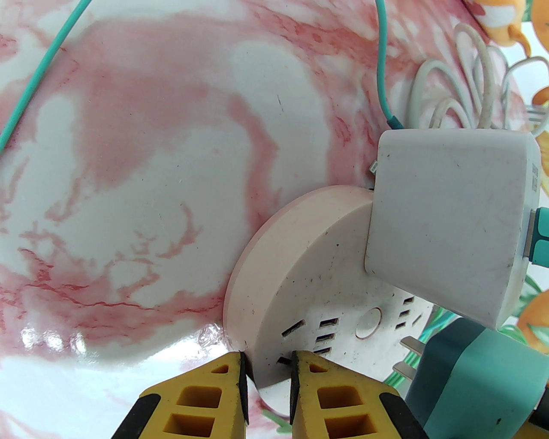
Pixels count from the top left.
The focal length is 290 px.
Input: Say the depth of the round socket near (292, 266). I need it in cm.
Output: 7.9 cm
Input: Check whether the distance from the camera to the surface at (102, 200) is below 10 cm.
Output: Yes
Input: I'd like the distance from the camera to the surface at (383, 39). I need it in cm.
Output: 12.0 cm
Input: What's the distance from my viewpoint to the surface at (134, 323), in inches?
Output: 3.5 in
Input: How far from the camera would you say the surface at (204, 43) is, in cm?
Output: 8.3 cm
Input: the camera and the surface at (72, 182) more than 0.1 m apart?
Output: No
